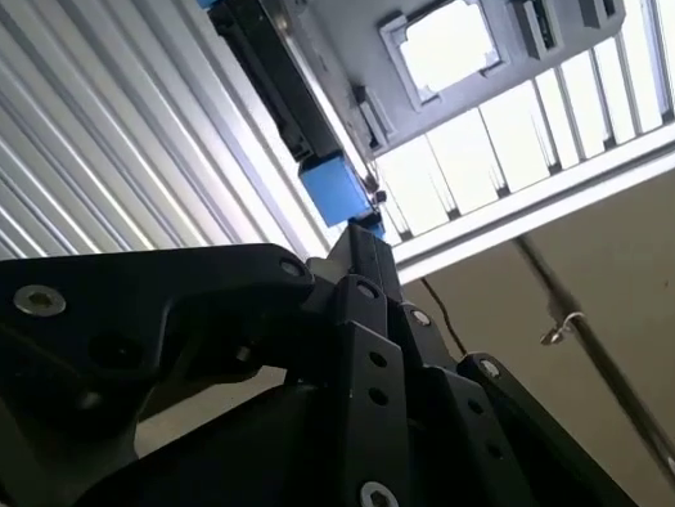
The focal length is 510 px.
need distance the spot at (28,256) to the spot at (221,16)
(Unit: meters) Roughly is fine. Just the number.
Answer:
0.32
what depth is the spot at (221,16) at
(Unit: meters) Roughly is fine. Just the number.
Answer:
0.18
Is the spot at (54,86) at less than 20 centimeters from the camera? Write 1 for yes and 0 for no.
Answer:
0
